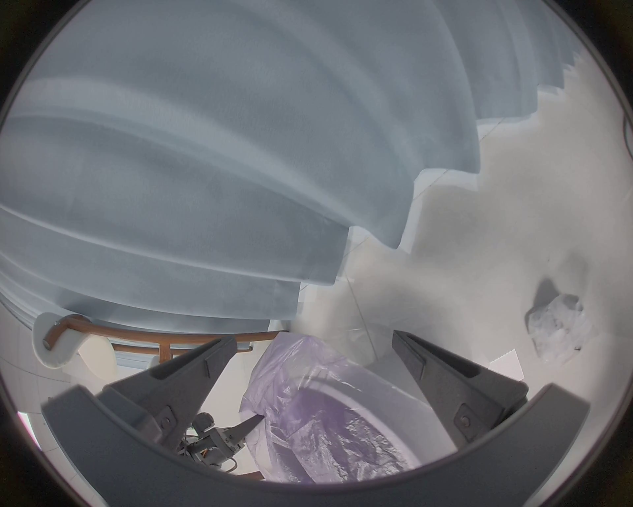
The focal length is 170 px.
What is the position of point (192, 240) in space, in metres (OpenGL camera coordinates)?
(-0.172, 0.019, -0.207)

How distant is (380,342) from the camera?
32.3 cm

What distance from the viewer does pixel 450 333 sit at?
8.99 inches

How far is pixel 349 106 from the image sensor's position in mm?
162

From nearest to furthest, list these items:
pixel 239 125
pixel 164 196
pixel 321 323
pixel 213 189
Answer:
pixel 239 125 → pixel 164 196 → pixel 213 189 → pixel 321 323

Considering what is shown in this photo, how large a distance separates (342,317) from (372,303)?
0.312 feet

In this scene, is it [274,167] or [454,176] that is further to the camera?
[454,176]

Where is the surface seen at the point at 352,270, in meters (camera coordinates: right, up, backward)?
(0.093, -0.040, -0.420)

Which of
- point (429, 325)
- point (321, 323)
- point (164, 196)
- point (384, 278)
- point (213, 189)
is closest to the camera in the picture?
point (164, 196)

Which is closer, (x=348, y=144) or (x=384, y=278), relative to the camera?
(x=348, y=144)

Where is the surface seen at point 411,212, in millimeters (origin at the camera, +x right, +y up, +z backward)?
(206, 91, -331)

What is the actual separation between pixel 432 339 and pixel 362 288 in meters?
0.19

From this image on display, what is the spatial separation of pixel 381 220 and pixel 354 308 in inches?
9.24

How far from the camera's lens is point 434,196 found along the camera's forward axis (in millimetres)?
296

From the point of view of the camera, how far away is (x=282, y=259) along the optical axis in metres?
0.30

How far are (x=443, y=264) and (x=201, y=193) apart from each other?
40.7cm

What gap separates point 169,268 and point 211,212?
186mm

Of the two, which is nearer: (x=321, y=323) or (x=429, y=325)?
(x=429, y=325)

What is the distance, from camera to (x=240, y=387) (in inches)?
29.81

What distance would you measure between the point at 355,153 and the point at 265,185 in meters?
0.15

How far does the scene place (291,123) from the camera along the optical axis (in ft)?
0.42

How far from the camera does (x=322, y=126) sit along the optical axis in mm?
147

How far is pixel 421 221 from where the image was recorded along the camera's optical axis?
0.31m
